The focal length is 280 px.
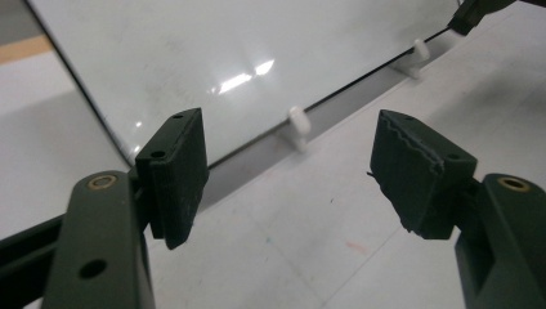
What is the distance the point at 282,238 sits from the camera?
0.184m

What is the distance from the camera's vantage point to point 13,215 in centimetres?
19.2

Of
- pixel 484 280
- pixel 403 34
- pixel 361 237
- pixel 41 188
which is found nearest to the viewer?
pixel 484 280

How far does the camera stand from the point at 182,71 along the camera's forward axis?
0.182m

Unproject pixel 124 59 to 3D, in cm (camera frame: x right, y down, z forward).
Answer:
(-9.0, -5.8, 16.8)

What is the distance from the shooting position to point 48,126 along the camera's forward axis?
0.812 feet

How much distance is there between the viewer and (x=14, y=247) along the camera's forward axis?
63mm

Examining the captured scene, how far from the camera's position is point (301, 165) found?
225 millimetres

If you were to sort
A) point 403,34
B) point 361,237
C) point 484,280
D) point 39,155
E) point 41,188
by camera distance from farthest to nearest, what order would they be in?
point 403,34 → point 39,155 → point 41,188 → point 361,237 → point 484,280

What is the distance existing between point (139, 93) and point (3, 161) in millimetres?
150

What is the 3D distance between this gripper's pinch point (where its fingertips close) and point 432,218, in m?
0.055

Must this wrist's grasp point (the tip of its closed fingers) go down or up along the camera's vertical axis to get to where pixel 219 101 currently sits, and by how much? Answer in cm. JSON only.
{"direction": "up", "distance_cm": 3.2}

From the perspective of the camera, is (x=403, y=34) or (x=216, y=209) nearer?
(x=216, y=209)

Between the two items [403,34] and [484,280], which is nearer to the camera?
[484,280]

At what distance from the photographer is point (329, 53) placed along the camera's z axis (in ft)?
0.779

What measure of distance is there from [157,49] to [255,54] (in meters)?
0.068

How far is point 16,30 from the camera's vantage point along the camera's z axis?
351 mm

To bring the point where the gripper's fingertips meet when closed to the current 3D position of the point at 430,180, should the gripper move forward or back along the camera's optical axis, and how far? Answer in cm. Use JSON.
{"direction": "back", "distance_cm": 3.0}

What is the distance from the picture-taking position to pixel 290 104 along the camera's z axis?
0.706 feet

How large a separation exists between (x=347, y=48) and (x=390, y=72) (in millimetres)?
92

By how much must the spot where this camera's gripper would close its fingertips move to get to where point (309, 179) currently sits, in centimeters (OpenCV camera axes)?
(2.3, 2.4, 10.8)

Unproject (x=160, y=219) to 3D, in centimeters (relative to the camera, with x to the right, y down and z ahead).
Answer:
(-3.3, 1.9, 8.1)

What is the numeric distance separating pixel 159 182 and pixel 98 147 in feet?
0.644

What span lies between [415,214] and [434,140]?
0.023 metres

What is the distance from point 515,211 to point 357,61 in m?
0.213

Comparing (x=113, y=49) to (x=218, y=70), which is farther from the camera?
(x=218, y=70)

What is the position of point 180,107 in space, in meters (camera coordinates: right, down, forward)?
(-0.059, -0.030, 0.180)
